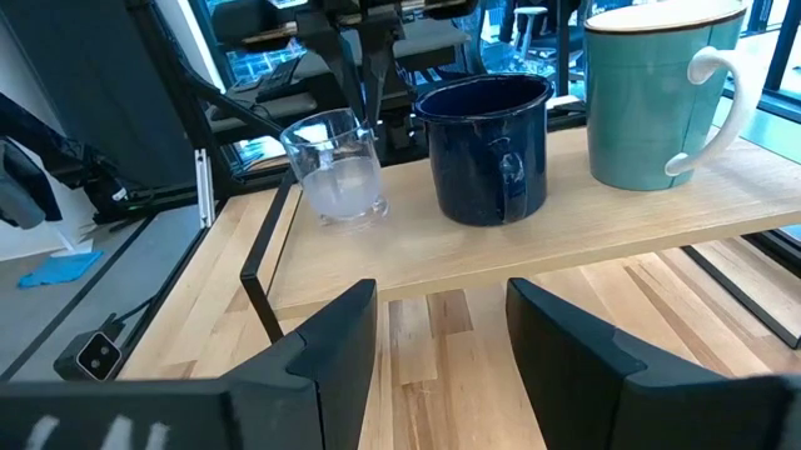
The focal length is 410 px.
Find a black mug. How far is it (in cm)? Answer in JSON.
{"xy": [486, 148], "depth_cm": 26.8}
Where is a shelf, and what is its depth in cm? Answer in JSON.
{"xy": [526, 244], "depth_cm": 28.6}
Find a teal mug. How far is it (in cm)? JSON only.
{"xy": [657, 93], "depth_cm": 26.5}
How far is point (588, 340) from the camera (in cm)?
6.9
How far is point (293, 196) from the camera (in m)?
0.409
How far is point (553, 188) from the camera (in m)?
0.343
